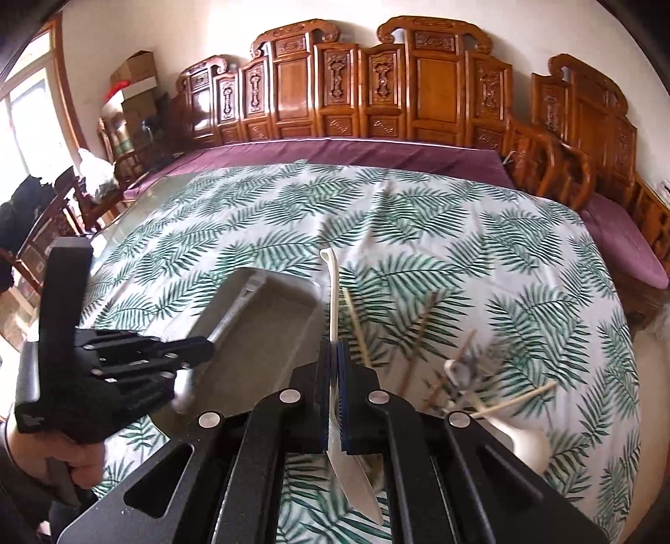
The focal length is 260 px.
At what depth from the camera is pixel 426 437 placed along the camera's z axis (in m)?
0.06

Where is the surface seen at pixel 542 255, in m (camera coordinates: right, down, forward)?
(0.346, -0.045, 0.322)

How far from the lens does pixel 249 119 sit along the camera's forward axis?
1198 mm

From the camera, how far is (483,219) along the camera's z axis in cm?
39.4

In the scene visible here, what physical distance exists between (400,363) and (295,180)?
18.44 inches

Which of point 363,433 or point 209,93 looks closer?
point 363,433

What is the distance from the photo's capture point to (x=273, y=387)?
0.24m

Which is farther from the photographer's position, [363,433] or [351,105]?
[351,105]

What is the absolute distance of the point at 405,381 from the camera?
0.777ft

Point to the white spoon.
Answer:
(334, 301)

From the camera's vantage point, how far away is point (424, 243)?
367 millimetres

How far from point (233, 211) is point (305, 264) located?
0.824ft

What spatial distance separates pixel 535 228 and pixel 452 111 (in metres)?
0.81

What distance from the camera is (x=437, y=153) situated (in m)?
0.86

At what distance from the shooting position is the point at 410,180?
503mm

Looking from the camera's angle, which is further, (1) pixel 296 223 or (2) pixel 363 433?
(1) pixel 296 223

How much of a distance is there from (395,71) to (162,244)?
1.13 metres

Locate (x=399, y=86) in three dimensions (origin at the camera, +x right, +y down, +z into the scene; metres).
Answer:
(0.290, -0.866, 0.869)
